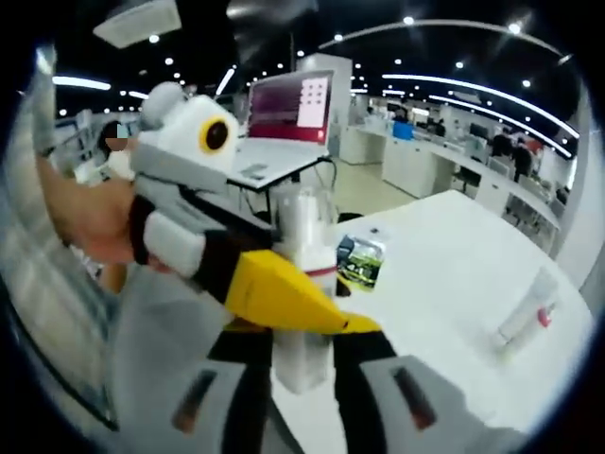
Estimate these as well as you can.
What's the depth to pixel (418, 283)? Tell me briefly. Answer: In camera coordinates, pixel (418, 283) has a depth of 14.2 in.
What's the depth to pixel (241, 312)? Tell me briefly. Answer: In camera coordinates, pixel (241, 312) has a depth of 2.9 in.
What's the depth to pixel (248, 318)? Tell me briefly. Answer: In camera coordinates, pixel (248, 318) has a depth of 2.9 in.
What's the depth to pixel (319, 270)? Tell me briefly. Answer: In camera coordinates, pixel (319, 270) has a depth of 3.5 in.
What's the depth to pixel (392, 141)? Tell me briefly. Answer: In camera coordinates, pixel (392, 141) has a depth of 98.5 in.
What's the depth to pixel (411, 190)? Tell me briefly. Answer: In camera coordinates, pixel (411, 190) has a depth of 98.2 in.
